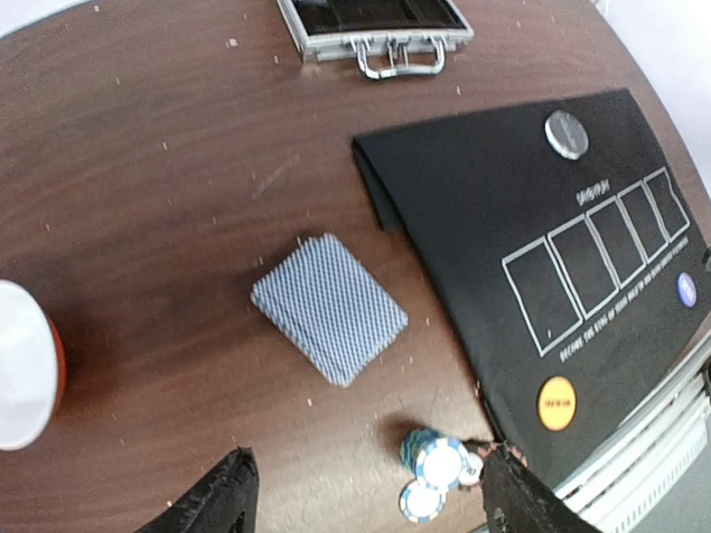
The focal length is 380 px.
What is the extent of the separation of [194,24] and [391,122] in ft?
0.829

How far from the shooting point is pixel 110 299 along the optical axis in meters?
0.255

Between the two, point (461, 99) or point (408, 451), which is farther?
point (461, 99)

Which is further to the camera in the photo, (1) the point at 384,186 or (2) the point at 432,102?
(2) the point at 432,102

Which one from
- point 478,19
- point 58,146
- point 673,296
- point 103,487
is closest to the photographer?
point 103,487

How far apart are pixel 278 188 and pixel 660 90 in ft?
2.649

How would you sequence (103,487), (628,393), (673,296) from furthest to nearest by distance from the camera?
(673,296)
(628,393)
(103,487)

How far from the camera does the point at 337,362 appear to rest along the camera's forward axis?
251mm

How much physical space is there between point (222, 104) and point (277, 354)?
0.758 ft

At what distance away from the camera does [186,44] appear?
12.89 inches

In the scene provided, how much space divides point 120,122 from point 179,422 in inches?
10.71

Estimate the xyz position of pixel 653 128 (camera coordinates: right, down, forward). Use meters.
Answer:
(0.506, -0.242, 0.475)

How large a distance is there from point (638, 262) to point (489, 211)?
23.3cm

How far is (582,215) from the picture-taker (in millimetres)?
371

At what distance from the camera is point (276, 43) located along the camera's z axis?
1.141 feet

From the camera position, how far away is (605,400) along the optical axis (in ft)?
1.032

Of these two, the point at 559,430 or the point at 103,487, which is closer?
the point at 103,487

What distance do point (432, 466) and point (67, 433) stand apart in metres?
0.283

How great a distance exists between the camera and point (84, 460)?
217 mm

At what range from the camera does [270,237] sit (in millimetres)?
295

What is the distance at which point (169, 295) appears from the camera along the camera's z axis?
26.7 centimetres

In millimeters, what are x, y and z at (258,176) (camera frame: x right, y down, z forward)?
(-82, -76, 305)

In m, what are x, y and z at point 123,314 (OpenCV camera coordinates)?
(-0.181, 0.036, 0.255)
